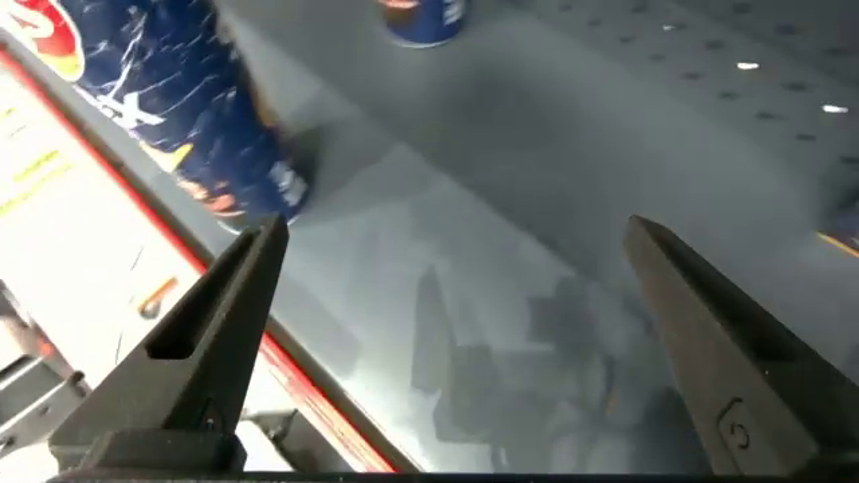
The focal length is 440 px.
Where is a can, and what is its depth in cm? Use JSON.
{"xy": [144, 54], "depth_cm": 16.1}
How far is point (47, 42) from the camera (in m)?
0.147
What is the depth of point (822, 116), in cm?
27.4
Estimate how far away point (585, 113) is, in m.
0.307
